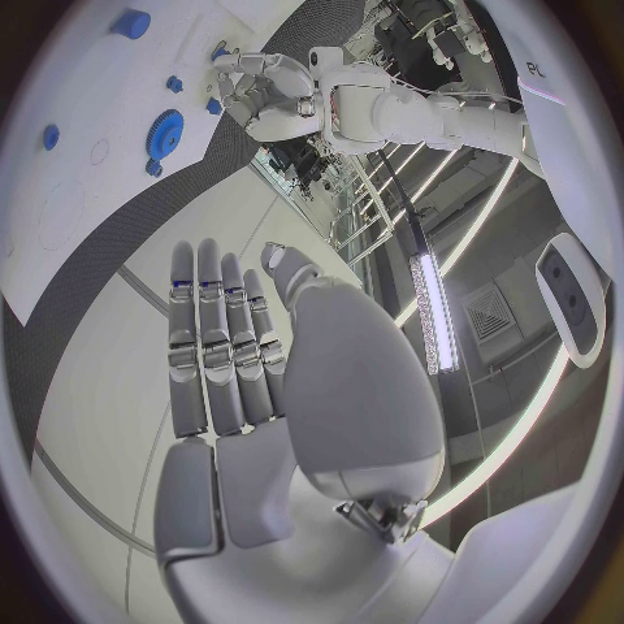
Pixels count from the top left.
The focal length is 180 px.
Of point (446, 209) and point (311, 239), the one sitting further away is point (446, 209).
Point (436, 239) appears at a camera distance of 258 centimetres.
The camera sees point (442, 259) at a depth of 229 centimetres.
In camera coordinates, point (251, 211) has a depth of 118 centimetres.
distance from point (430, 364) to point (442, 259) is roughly 263 centimetres
